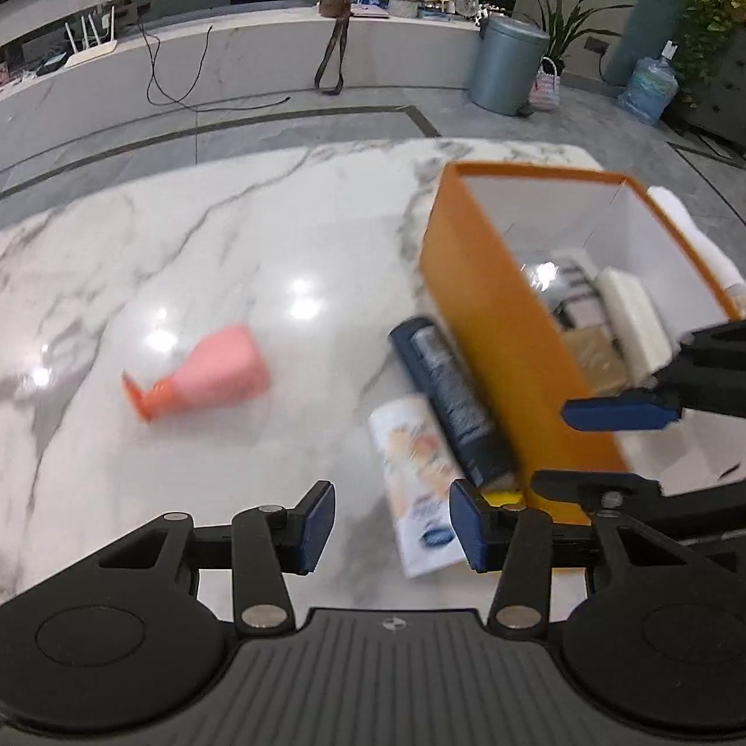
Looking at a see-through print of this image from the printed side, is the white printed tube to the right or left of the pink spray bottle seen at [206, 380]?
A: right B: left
A
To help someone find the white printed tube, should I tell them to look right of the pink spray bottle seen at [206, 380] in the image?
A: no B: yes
B
